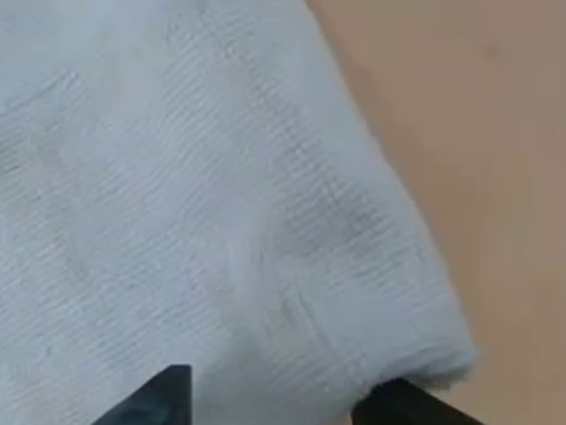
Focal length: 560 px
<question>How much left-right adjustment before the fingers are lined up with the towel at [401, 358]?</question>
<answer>The lateral shift required before the jaws line up with the towel at [401, 358] is 2.5cm right.</answer>
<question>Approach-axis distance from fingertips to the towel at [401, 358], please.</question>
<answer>The axial distance from the jaws to the towel at [401, 358] is 0.7cm.</answer>
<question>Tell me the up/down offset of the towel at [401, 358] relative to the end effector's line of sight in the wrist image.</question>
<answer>On the wrist cam picture, the towel at [401, 358] is away from where the fingers aim, vertically, by 0.3cm up.</answer>
